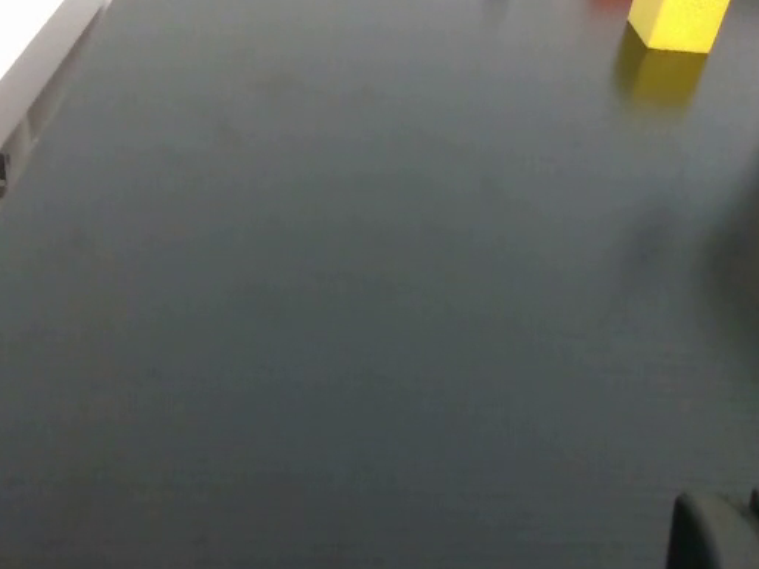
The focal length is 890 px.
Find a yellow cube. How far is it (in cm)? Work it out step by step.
Position in the image: (681, 0)
Opposite edges: (632, 2), (725, 10)
Apparent size = √((725 − 632)² + (10 − 2)²) = 93 px
Physical size ≈ 5.1 cm
Distance from the camera = focal length × physical size ÷ apparent size = 890 × 5.1 ÷ 93 = 48.8 cm
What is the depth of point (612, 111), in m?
0.418
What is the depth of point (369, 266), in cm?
29.8
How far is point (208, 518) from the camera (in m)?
0.211
